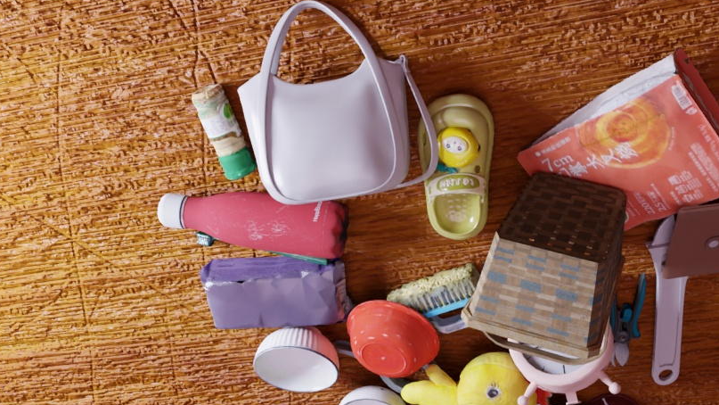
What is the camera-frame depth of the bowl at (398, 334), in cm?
108.8
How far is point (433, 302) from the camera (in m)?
1.062
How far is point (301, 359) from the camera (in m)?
1.112
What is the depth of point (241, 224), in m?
1.000
